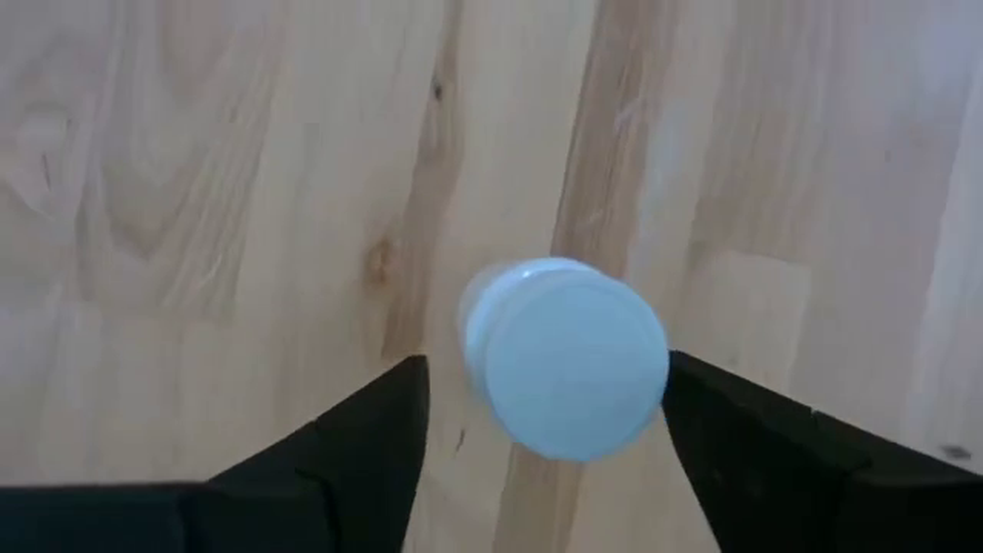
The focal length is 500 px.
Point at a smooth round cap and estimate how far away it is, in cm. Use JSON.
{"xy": [575, 360], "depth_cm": 8.8}
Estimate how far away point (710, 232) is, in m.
0.182
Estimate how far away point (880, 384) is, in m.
0.198
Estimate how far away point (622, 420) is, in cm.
9.0
